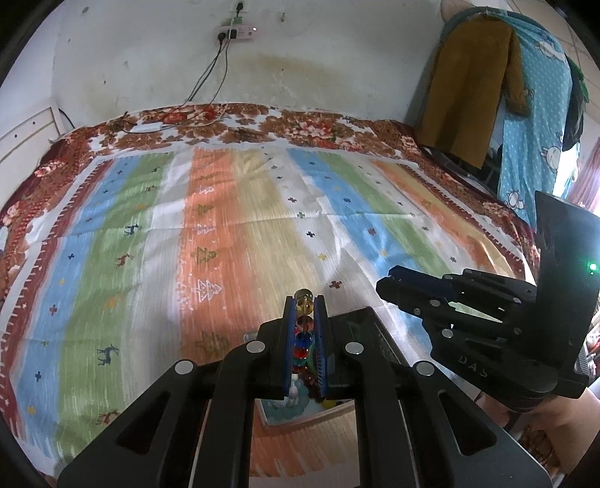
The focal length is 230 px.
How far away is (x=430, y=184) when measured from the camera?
0.850 m

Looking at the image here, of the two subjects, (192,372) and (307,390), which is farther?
(307,390)

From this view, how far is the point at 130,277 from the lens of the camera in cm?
26.6

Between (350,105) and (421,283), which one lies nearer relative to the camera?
(421,283)

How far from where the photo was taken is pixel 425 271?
1.348ft

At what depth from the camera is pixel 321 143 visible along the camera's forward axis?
0.837 meters

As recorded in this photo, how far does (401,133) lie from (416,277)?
48.31 inches

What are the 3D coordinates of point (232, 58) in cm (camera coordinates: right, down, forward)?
(-31.8, -84.2, 72.9)

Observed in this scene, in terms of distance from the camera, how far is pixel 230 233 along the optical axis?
0.389 m

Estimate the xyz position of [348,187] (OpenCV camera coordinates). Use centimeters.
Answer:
(12.2, -16.8, 61.3)

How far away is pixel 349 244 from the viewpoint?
0.425m

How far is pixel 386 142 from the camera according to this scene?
104.6 cm

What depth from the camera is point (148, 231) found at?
34.3cm

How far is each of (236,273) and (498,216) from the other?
0.983m

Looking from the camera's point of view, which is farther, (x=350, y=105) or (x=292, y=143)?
(x=350, y=105)

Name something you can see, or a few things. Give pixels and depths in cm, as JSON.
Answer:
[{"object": "floral blanket", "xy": [307, 127], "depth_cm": 92.5}, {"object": "striped cloth", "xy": [262, 225], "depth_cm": 41.9}, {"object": "box", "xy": [300, 422], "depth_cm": 13.8}]

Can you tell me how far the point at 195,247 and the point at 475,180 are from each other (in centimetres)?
129.8

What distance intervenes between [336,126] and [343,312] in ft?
3.182
